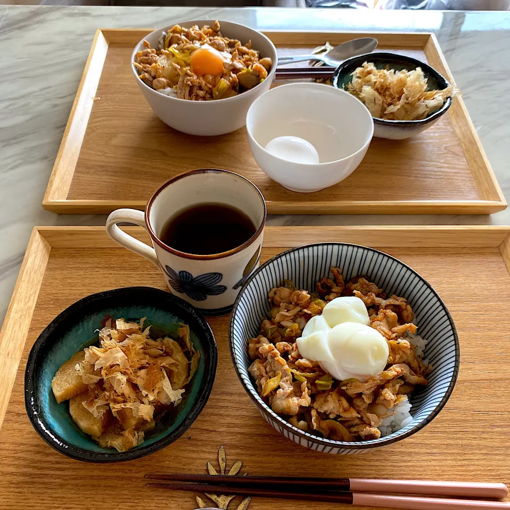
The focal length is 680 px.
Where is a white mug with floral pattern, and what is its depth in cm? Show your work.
Pixel: (190, 268)
Opposite edges: (162, 185), (237, 295)
Size in pixels = √((237 - 162)² + (295 - 185)²) = 133 px
Real size ≈ 9.8 cm
Distance from the camera = focal length · real size / size in pixels = 680 · 9.8 / 133 = 50.1 cm
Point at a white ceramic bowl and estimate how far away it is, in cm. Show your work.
Pixel: (207, 110)
Opposite edges: (160, 117), (274, 47)
Size in pixels = √((274 - 160)² + (117 - 47)²) = 134 px
Real size ≈ 12.5 cm
Distance from the camera = focal length · real size / size in pixels = 680 · 12.5 / 134 = 63.4 cm
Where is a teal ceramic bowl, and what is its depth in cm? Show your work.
Pixel: (84, 336)
Opposite edges: (28, 413), (205, 320)
Size in pixels = √((205 - 28)² + (413 - 320)²) = 200 px
Real size ≈ 13.6 cm
Distance from the camera = focal length · real size / size in pixels = 680 · 13.6 / 200 = 46.2 cm
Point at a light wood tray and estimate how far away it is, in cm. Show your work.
Pixel: (157, 150)
Opposite edges: (65, 134), (489, 163)
Size in pixels = √((489 - 65)² + (163 - 134)²) = 425 px
Real size ≈ 40.5 cm
Distance from the camera = focal length · real size / size in pixels = 680 · 40.5 / 425 = 64.8 cm
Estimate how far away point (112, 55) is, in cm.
77.5
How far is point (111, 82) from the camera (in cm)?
73.5
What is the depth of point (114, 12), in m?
0.854
